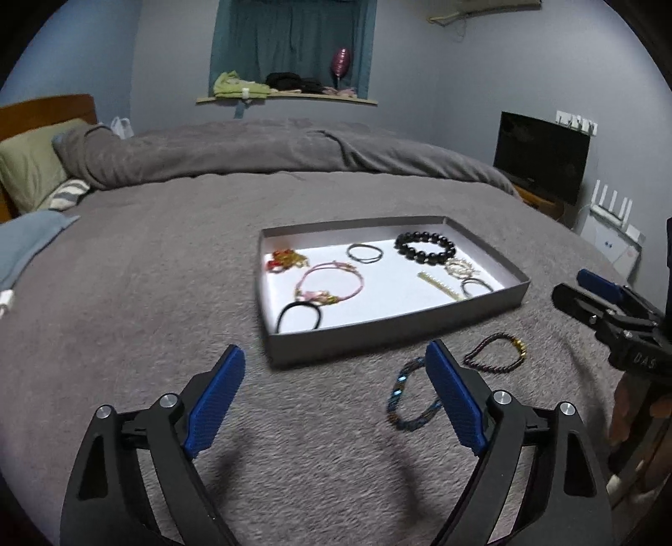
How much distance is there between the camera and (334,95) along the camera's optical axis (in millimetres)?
1942

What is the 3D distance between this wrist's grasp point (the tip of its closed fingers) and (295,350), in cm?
6.2

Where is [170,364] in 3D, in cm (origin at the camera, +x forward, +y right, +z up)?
(17.5, -13.9, -7.3)

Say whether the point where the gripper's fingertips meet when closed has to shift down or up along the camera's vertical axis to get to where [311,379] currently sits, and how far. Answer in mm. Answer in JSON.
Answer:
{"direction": "down", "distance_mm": 41}

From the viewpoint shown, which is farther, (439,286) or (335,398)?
(439,286)

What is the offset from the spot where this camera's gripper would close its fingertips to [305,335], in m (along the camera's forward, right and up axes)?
(0.046, -0.021, -0.006)

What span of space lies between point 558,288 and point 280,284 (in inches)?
10.30

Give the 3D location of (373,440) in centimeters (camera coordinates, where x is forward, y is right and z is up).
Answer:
(13.9, 2.3, -10.3)

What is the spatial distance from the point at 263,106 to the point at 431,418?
7.828ft

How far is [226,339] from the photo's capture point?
208mm

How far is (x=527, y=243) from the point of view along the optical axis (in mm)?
424

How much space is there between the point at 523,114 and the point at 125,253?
227.9 centimetres

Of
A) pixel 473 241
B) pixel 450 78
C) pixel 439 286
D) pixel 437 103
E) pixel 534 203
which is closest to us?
pixel 439 286

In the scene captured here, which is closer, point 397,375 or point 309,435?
point 309,435

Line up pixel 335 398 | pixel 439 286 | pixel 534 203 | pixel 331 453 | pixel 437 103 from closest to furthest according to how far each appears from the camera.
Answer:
pixel 331 453
pixel 335 398
pixel 439 286
pixel 534 203
pixel 437 103

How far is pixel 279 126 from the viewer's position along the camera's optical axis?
1.043 m

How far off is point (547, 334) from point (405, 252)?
0.215m

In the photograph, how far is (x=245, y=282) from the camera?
0.278 m

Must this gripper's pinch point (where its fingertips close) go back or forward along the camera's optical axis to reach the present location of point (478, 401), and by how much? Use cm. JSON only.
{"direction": "back", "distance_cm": 6.3}

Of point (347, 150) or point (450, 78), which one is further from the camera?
point (450, 78)

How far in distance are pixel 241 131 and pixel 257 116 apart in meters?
1.221

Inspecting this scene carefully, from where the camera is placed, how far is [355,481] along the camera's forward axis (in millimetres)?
114

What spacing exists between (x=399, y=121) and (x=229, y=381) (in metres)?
2.710

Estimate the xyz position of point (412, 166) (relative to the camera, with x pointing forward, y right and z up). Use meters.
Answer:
(0.794, 0.257, 0.373)

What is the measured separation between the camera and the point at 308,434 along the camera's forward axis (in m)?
0.141

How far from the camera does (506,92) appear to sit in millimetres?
1305

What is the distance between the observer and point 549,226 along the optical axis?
0.551 metres
